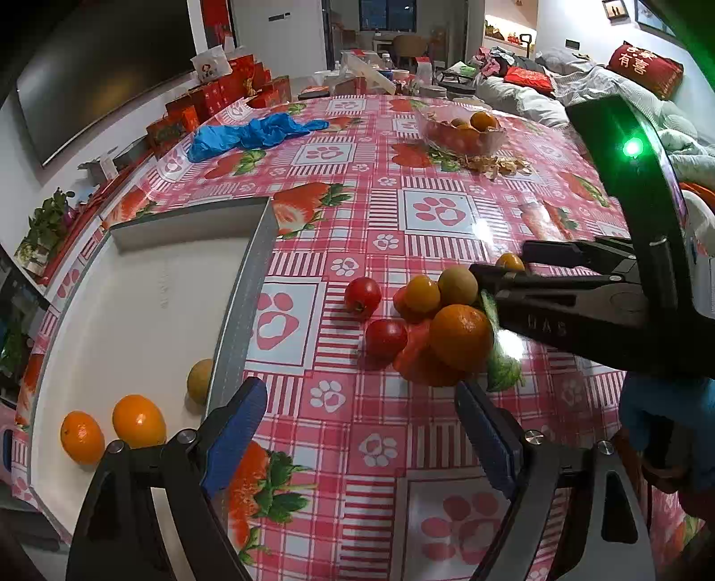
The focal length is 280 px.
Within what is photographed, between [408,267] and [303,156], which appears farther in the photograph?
[303,156]

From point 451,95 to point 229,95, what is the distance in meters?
1.90

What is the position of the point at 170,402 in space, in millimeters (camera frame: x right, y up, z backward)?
(-122, -62, -140)

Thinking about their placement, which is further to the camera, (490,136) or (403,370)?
(490,136)

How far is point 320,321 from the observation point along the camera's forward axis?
0.577 feet

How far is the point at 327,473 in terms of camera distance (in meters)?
0.12

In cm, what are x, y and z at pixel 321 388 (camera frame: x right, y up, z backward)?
(-2.2, -4.7, -15.1)

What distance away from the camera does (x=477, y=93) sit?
1.72 meters

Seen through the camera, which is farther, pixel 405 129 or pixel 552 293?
pixel 405 129

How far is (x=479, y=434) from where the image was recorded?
8.3 centimetres

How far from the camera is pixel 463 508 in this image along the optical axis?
0.11 m

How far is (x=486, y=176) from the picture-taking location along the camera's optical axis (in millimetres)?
277

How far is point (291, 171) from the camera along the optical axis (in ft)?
0.95

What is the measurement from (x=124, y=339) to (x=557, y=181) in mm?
529

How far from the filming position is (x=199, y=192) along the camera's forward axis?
286mm

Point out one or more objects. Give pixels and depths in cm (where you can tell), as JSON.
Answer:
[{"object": "small yellow fruit", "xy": [510, 262]}, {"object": "glass bowl", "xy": [464, 133]}, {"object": "white tray", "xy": [250, 286], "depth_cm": 17.0}, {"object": "orange", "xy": [462, 344], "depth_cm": 13.3}, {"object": "tan fruit", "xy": [201, 380], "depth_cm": 12.8}]

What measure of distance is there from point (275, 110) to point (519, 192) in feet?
1.67

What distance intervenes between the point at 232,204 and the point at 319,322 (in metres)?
0.13
